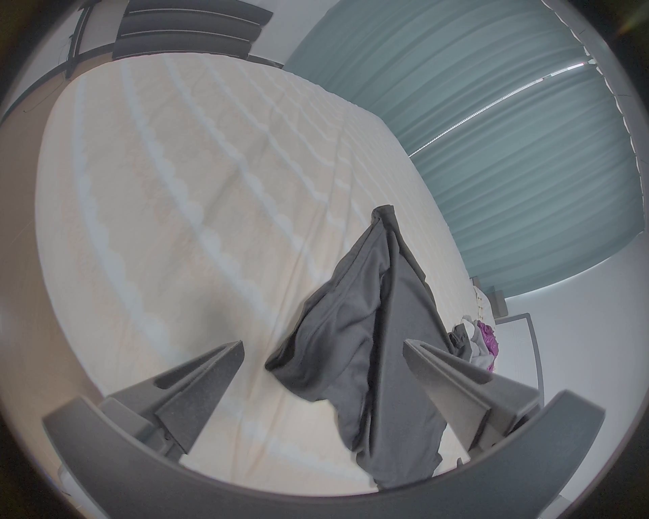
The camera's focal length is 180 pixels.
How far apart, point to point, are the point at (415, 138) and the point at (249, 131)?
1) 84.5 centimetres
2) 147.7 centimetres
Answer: 2) 147.7 centimetres
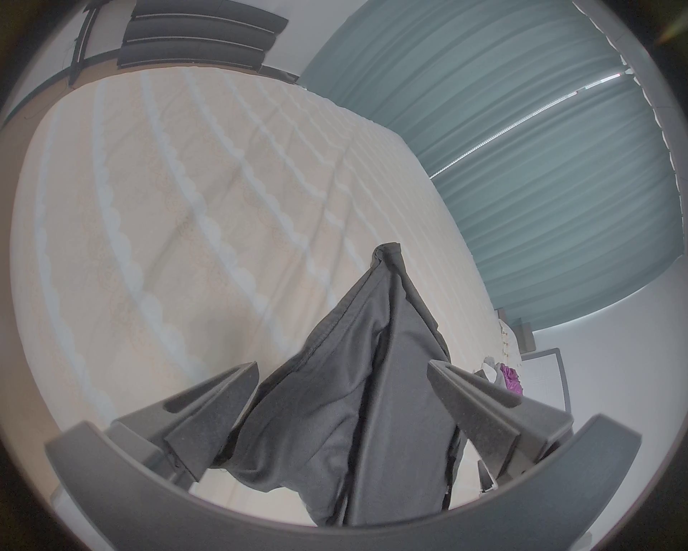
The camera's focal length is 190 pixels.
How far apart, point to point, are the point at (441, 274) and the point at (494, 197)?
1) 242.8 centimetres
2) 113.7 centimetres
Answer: 2) 113.7 centimetres
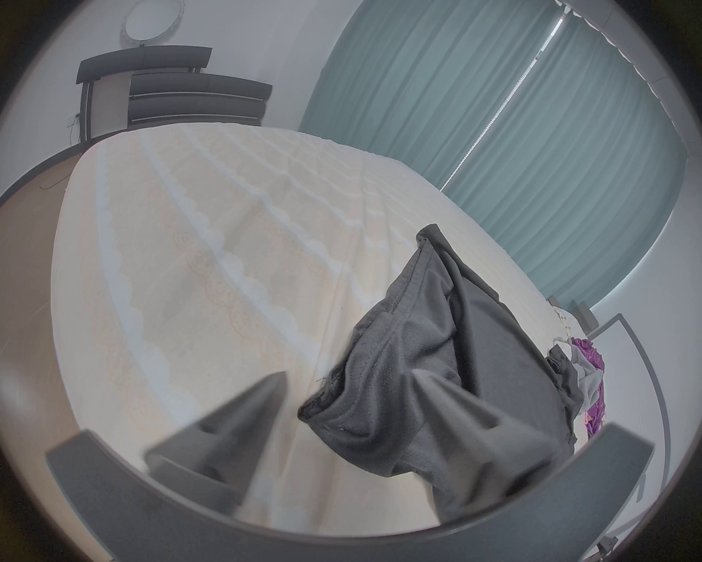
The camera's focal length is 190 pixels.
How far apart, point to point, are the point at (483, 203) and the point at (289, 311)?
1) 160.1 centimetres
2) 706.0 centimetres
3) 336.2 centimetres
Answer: 1) 160.1 centimetres
